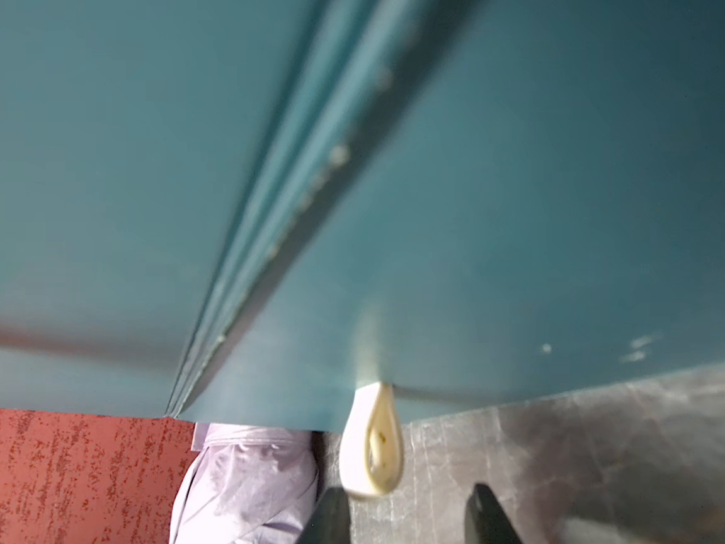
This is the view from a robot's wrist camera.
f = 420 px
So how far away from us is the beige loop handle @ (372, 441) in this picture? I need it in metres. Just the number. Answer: 0.096
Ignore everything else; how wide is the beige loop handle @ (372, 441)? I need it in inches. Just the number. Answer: 0.6
